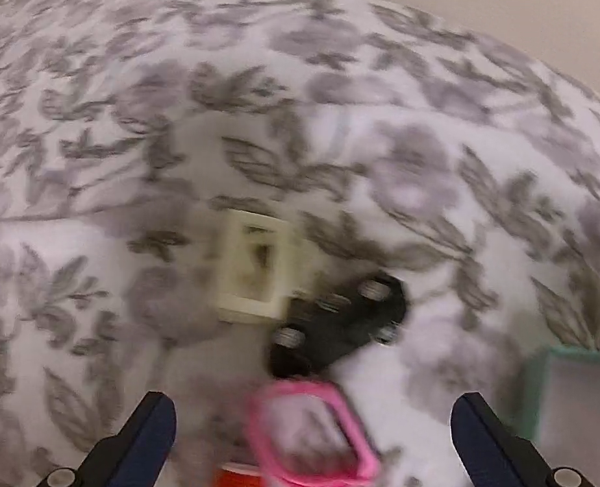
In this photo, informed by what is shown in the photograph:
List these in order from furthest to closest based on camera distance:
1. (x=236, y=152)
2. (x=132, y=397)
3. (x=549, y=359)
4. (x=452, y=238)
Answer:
(x=236, y=152), (x=452, y=238), (x=132, y=397), (x=549, y=359)

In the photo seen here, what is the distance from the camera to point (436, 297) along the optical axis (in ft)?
0.65

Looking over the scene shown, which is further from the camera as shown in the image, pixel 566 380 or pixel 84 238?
pixel 84 238

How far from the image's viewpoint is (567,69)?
27.6 centimetres

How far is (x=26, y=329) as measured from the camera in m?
0.20

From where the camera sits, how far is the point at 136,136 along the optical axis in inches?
10.14

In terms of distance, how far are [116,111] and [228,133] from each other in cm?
10.0

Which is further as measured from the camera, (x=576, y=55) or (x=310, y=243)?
(x=576, y=55)

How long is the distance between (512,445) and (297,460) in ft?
0.39

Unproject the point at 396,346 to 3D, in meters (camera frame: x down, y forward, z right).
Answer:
(0.051, 0.191, 0.048)

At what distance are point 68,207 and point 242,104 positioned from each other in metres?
0.14

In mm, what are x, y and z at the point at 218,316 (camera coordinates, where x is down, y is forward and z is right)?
(37, 202, -42)

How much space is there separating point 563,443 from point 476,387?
0.208 ft

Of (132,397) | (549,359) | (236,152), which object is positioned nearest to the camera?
(549,359)

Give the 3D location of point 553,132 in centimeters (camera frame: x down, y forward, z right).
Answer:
(-8.8, 24.5, 18.5)

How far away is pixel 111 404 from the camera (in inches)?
7.21

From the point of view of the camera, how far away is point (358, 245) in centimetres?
21.2

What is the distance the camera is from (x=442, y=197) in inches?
8.76

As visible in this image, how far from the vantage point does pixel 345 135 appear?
0.24m

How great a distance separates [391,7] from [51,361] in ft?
1.24

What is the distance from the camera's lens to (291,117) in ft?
0.82

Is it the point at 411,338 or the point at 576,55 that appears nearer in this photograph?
the point at 411,338

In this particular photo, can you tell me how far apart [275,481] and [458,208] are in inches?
7.01
